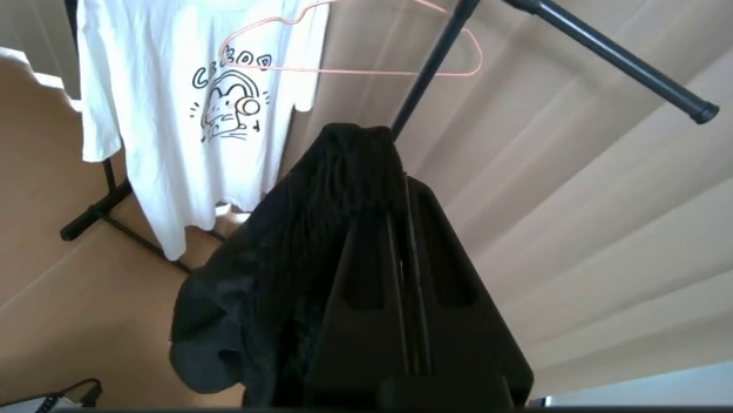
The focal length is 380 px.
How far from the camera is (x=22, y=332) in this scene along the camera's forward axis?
106.5cm

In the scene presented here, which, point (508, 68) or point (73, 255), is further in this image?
point (73, 255)

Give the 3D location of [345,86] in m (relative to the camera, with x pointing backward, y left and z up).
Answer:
(-0.907, 0.050, 0.284)

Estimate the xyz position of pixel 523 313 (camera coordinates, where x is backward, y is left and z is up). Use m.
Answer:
(-1.187, -0.488, -0.333)

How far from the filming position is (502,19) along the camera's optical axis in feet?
2.222

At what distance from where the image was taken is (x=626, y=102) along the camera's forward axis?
0.658m

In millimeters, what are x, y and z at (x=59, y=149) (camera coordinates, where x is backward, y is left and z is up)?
(-1399, 1135, 210)

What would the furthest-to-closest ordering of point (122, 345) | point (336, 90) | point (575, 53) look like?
1. point (122, 345)
2. point (336, 90)
3. point (575, 53)

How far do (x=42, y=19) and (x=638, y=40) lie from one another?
5.467 feet

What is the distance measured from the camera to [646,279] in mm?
891

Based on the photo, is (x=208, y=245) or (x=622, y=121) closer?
(x=622, y=121)

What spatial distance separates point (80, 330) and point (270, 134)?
82.9 centimetres

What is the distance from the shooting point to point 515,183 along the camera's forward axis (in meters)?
0.886

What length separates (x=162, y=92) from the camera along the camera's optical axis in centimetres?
65.0

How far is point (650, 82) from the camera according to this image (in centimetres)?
43.8

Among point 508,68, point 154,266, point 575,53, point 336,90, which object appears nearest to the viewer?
point 575,53

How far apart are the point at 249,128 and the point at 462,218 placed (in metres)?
0.588

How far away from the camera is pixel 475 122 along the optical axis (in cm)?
83.2

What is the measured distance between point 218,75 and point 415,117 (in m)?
0.434

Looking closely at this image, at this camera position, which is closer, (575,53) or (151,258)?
(575,53)

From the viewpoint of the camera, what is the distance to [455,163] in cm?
91.8

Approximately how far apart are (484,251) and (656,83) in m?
0.669

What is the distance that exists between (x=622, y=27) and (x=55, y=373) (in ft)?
4.998
